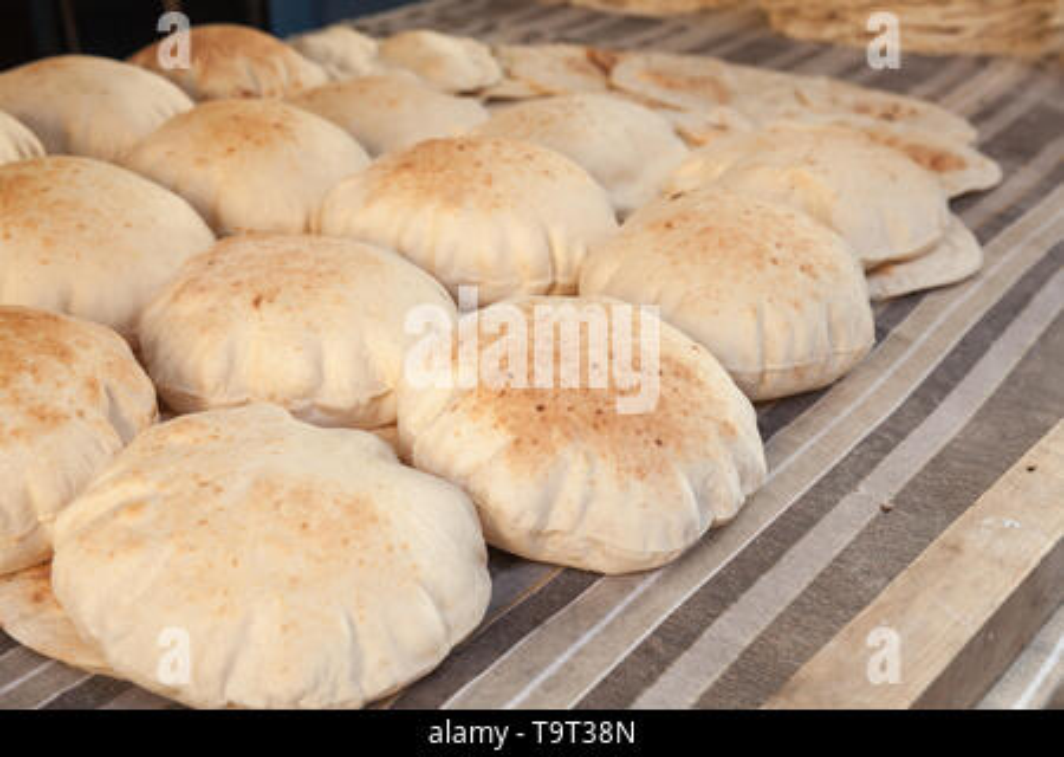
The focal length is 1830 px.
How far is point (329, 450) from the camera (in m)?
0.749
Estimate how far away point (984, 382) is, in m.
0.931
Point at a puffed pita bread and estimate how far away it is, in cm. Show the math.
Location: (270, 561)
Edge pixels: (57, 547), (488, 580)
Apparent span = sqrt((488 - 57)^2 + (580 - 547)^2) = 432 px
Real span: about 16.5 cm
Distance = focal length * real span / apparent span = 1830 * 16.5 / 432 = 69.9 cm
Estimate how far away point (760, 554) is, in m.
0.782
